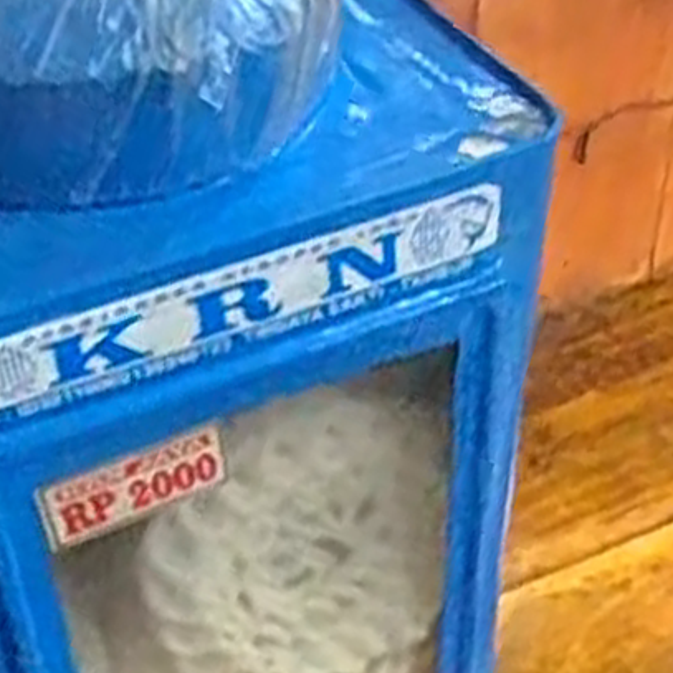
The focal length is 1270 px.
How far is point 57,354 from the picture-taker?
35.1 centimetres

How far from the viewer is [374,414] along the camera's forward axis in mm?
463

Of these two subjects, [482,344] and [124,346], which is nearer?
[124,346]

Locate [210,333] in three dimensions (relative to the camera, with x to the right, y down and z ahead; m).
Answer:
(-0.037, -0.001, 0.373)

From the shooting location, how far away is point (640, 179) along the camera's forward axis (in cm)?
82.6

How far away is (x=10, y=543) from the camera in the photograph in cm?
38.7

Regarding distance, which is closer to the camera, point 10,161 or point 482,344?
point 10,161

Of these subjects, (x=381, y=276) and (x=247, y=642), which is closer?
(x=381, y=276)

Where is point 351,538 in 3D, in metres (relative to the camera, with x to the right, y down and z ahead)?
(0.006, 0.079, 0.501)

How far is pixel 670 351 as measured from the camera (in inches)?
32.48

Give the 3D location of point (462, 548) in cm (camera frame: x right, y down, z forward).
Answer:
(4.9, 8.4, 50.8)

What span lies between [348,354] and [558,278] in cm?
44.8

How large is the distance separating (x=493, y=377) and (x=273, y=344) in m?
0.096

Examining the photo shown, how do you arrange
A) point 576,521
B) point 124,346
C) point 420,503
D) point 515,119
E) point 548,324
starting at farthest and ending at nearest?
point 548,324 → point 576,521 → point 420,503 → point 515,119 → point 124,346

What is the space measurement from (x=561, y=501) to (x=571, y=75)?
24.6 centimetres

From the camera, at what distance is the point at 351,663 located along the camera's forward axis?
1.728 ft

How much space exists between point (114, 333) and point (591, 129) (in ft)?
1.615

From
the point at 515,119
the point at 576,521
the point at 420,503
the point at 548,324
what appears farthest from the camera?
the point at 548,324

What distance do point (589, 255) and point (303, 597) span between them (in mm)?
404

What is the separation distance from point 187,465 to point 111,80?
12.3 cm

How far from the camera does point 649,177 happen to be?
0.830 m

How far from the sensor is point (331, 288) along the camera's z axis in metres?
0.385

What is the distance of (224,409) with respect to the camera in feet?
1.292
